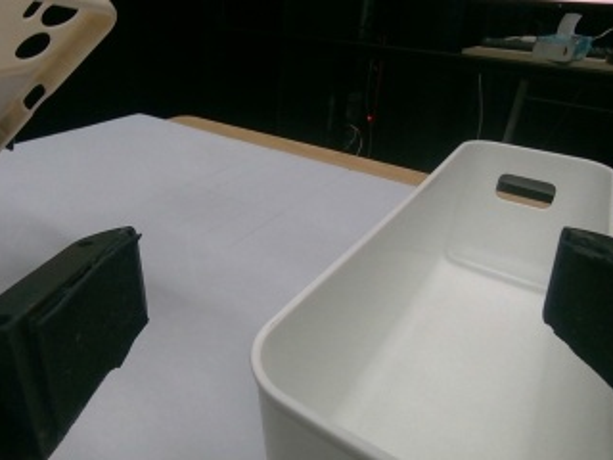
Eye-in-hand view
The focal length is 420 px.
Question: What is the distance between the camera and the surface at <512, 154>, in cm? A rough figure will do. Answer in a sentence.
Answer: Measured from the camera, the surface at <512, 154> is 31 centimetres away.

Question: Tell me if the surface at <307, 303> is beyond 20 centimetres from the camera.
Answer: No

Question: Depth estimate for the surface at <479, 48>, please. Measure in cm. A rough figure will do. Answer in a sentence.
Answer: The camera sees the surface at <479, 48> at a depth of 129 centimetres.

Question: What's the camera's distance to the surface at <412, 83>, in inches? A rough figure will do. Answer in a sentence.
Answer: The surface at <412, 83> lies at roughly 73 inches from the camera.

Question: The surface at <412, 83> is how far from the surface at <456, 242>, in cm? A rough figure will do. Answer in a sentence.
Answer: Between the surface at <456, 242> and the surface at <412, 83>, the distance is 170 centimetres.

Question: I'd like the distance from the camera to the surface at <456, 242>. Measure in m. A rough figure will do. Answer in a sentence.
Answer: The distance between the lens and the surface at <456, 242> is 0.34 metres.

